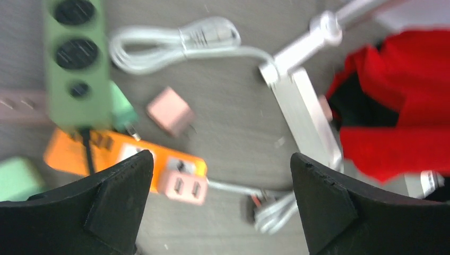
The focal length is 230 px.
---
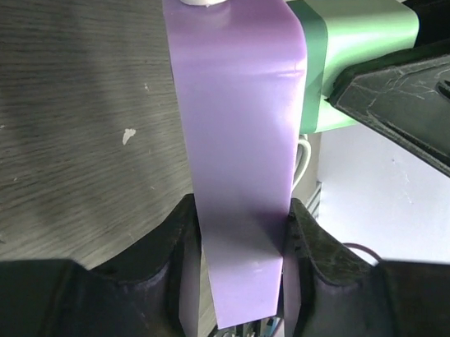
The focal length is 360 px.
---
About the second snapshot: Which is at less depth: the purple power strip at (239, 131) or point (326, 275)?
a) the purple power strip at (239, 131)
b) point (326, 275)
b
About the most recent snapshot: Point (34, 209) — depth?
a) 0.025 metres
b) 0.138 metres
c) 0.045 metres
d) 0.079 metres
b
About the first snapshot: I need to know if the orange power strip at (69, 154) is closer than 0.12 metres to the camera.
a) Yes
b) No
b
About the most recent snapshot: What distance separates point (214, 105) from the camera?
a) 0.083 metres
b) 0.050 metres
a
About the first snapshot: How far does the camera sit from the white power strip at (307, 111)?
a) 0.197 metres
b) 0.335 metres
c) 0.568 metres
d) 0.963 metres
b
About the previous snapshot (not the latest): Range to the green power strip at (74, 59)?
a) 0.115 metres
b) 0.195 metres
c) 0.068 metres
b
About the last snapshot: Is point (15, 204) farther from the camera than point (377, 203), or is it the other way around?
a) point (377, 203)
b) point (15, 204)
a
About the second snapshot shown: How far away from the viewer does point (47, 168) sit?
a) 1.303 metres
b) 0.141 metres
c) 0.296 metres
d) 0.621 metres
b
